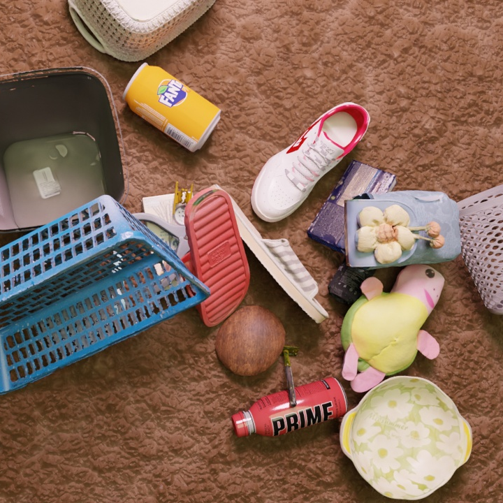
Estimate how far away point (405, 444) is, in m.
0.992
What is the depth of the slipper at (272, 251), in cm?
99.4
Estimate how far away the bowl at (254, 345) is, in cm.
99.9
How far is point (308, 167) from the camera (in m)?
0.968
